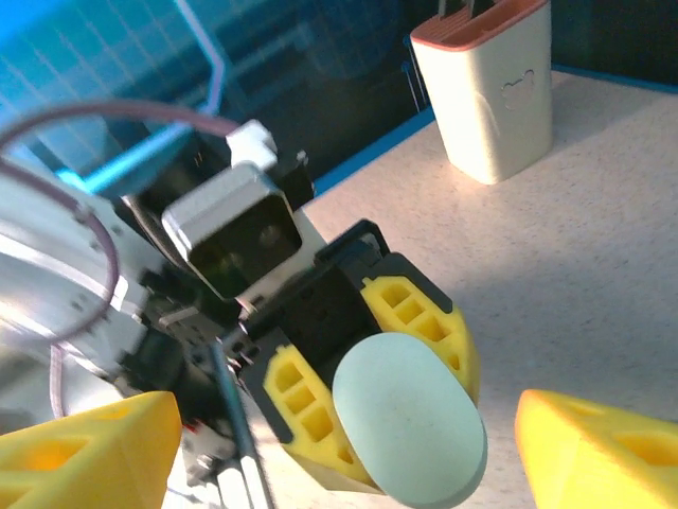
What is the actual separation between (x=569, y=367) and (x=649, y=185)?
25.9 centimetres

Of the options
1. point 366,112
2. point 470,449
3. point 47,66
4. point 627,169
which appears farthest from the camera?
point 366,112

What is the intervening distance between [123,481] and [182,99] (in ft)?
2.162

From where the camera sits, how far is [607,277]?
1.395ft

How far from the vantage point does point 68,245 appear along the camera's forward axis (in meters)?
0.273

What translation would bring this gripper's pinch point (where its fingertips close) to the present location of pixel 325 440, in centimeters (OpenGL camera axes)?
(-0.7, -3.0, -5.4)

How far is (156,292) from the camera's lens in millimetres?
285

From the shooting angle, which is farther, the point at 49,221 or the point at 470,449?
the point at 49,221

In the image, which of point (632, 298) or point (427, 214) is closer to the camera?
point (632, 298)

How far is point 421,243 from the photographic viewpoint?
565 mm

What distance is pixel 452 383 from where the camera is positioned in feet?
0.441

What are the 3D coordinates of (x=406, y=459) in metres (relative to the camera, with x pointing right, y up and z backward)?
(0.020, -0.061, -0.124)

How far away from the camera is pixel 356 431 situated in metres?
0.135

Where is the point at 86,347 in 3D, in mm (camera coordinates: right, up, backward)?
(-235, -82, -379)

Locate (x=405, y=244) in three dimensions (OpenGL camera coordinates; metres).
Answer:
(0.089, 0.020, -0.575)

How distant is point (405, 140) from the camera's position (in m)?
0.772

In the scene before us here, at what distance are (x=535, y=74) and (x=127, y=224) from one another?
48.1 centimetres

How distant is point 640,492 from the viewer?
0.184 feet

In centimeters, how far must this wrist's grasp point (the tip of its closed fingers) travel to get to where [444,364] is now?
5.9

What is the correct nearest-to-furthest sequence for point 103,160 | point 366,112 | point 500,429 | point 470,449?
point 470,449 < point 500,429 < point 103,160 < point 366,112

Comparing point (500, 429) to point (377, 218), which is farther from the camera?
point (377, 218)

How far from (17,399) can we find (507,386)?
0.775m

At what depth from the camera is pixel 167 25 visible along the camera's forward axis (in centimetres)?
57.5

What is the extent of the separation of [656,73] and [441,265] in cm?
44.7

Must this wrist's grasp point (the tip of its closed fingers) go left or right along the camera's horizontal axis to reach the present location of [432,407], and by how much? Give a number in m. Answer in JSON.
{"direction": "right", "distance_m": 0.028}

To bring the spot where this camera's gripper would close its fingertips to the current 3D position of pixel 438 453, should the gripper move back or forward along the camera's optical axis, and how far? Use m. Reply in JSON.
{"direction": "forward", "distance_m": 0.030}

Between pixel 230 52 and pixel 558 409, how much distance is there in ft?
2.221
